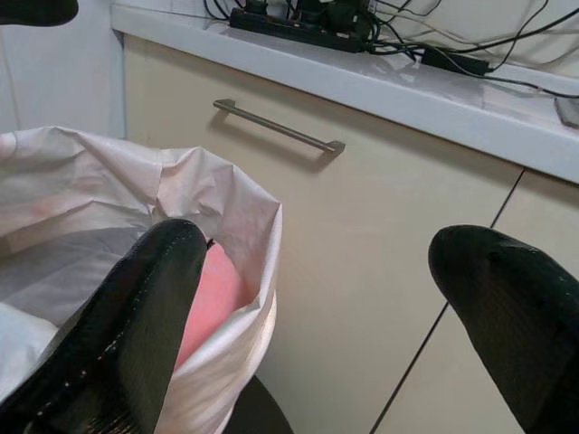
depth from camera for the surface at (273, 170)
19.5 inches.
Where along the depth axis is the surface at (383, 167), counting from the camera?
16.1 inches.
Let me know the depth of the surface at (558, 146).
12.2 inches.
Could you tell me how far apart the surface at (223, 144) and the surface at (412, 237) really are?
11.6 inches.
